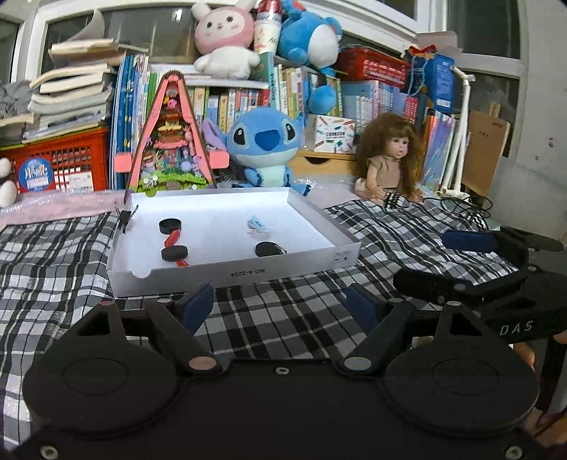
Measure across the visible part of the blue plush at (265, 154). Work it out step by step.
Actual size: about 16.1 cm
Endpoints: (261, 106), (269, 186)
Size in the image = sqrt((269 - 261)^2 + (186 - 106)^2) = 80 px
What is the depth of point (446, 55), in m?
0.631
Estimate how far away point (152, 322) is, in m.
0.079
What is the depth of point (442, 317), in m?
0.076
